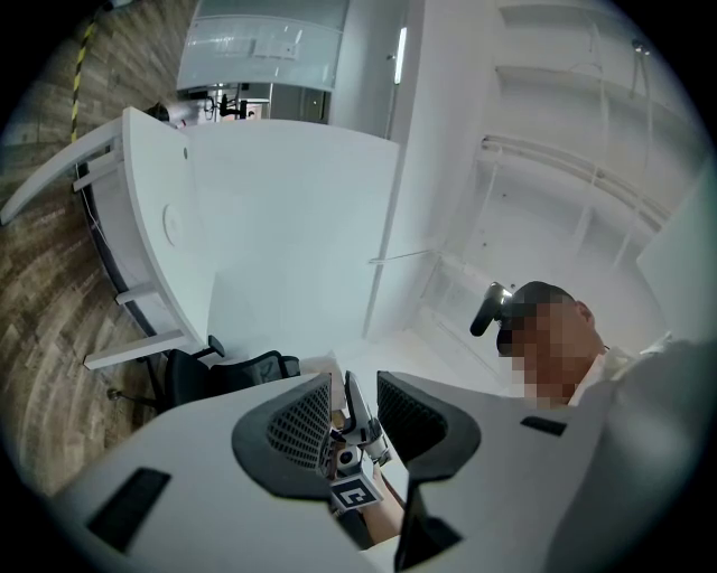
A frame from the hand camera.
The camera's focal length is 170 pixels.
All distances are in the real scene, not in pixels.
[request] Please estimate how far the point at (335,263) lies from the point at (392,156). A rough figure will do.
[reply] ~4 feet
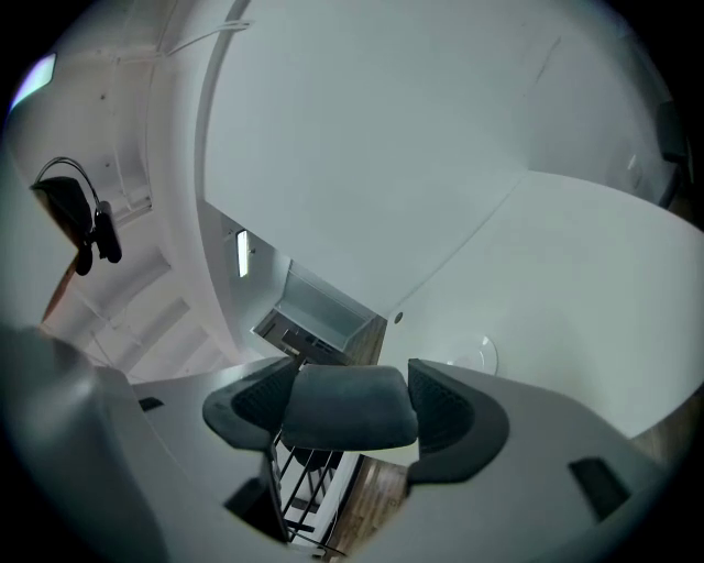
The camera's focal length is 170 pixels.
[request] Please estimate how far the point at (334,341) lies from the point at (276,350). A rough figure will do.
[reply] ~6 feet
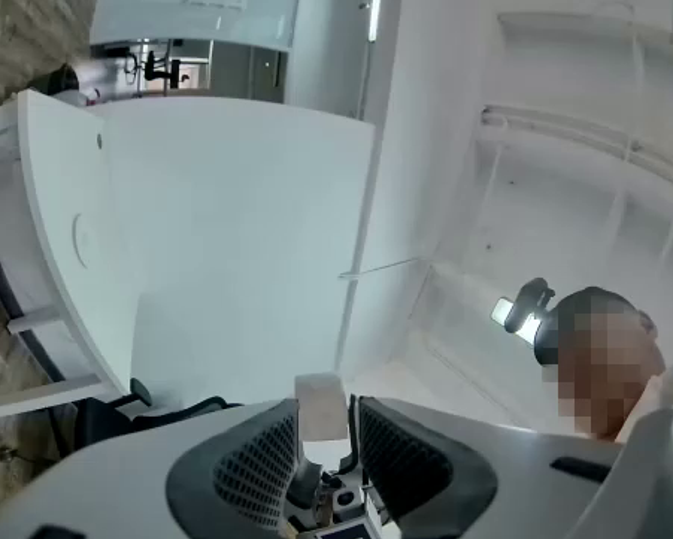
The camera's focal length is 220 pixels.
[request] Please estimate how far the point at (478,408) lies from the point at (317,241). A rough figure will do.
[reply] ~9 feet
